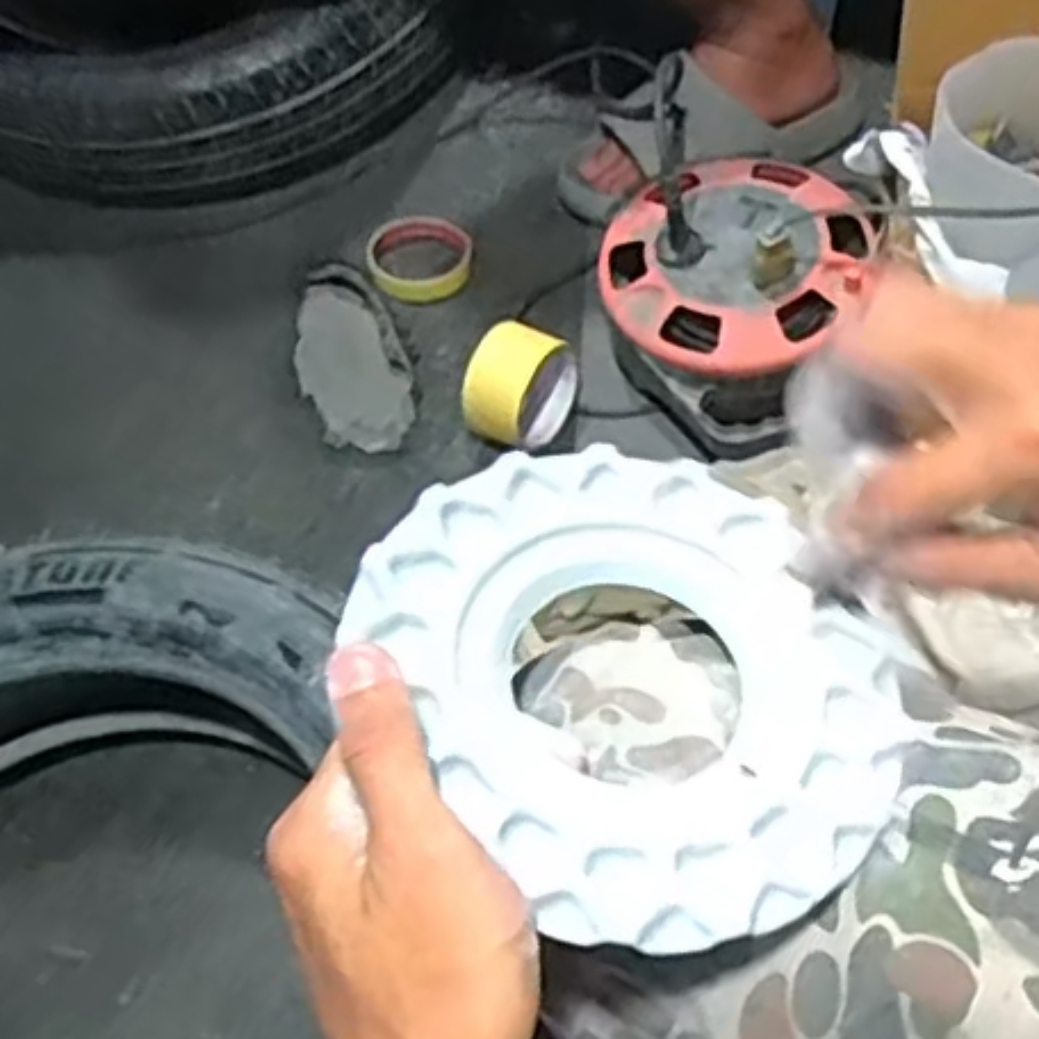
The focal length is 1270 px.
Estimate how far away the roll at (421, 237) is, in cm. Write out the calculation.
Opposite edges: (365, 259), (473, 259)
Actual size ~ 8.9 cm
Size in pixels = 473 - 365 = 108 px
Depth = focal length * actual size / size in pixels = 1270 * 8.9 / 108 = 104.7 cm
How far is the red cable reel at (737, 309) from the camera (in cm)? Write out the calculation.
Opposite edges: (822, 173), (687, 439)
Actual size ~ 22.2 cm
Size in pixels = sqrt((822 - 687)**2 + (439 - 173)**2) = 298 px
Depth = focal length * actual size / size in pixels = 1270 * 22.2 / 298 = 94.6 cm
